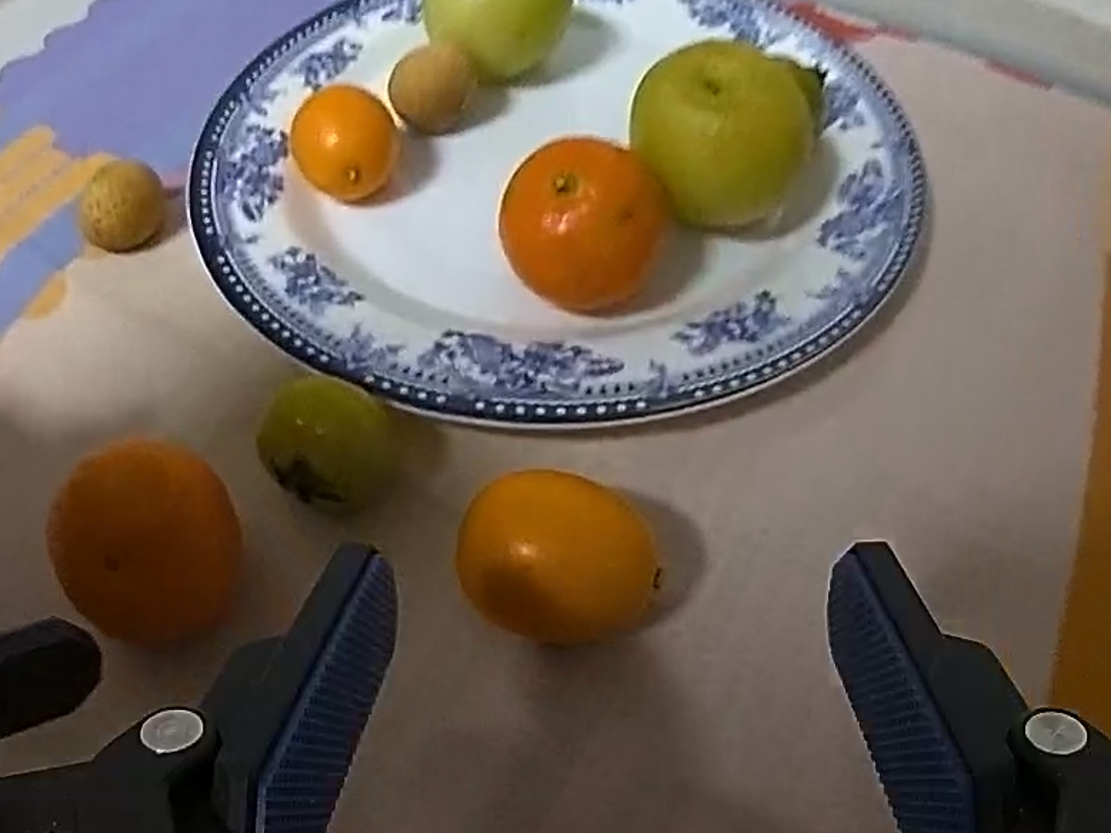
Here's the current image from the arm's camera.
### Edge to edge, how wide is the large orange seen at [580, 217]? Round it.
around 0.04 metres

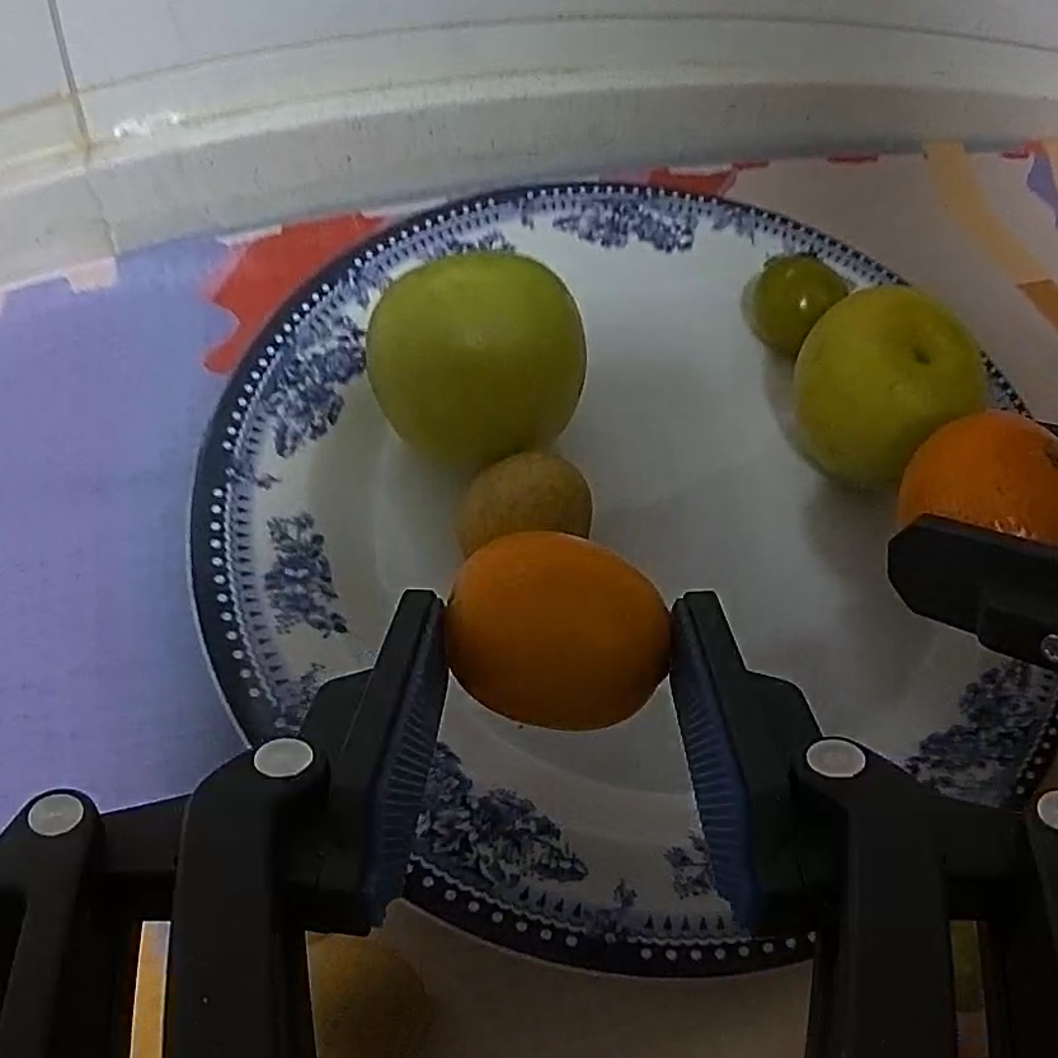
### Edge to edge, how wide is the smooth orange fruit seen at [555, 631]? Round it.
around 0.03 metres

